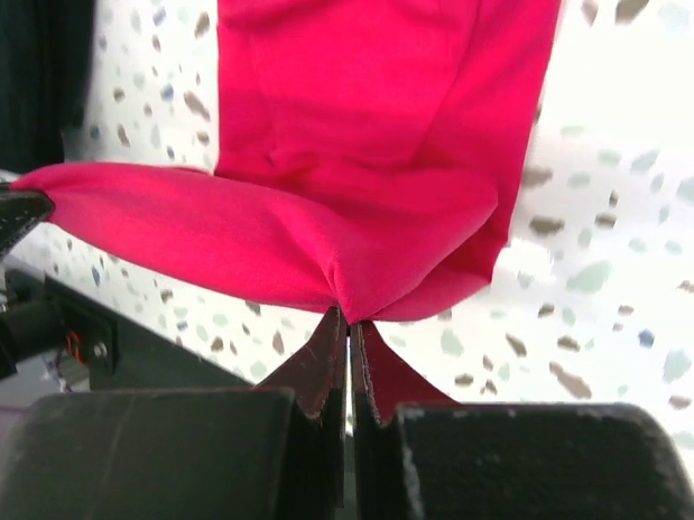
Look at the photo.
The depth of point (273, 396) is 35 millimetres.
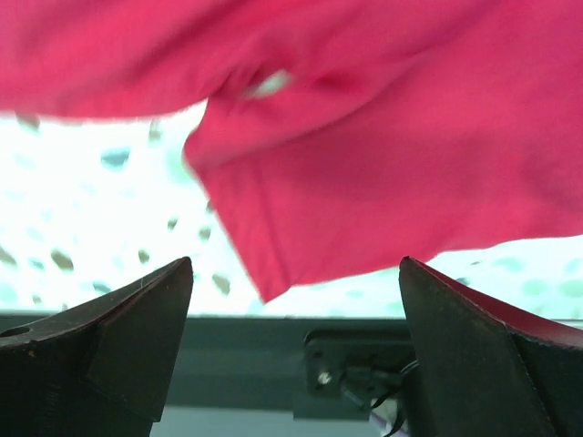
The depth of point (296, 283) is 236 millimetres.
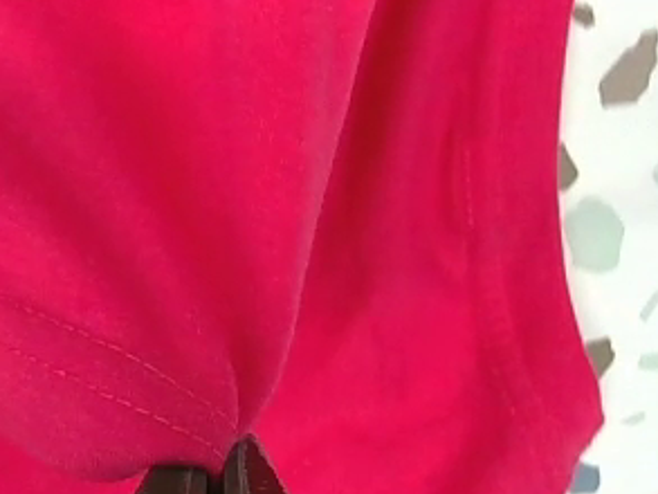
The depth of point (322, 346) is 256 millimetres.
